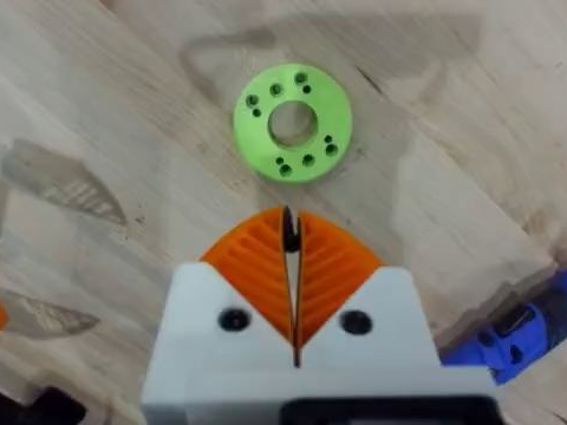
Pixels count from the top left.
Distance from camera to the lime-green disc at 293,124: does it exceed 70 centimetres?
no
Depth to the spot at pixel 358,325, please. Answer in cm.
approximately 11.8 centimetres
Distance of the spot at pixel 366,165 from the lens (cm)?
approximately 34.8 centimetres
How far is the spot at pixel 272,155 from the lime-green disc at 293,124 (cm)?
approximately 3.1 centimetres
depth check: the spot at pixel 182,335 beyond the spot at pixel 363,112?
no
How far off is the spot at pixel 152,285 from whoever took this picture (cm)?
approximately 38.4 centimetres
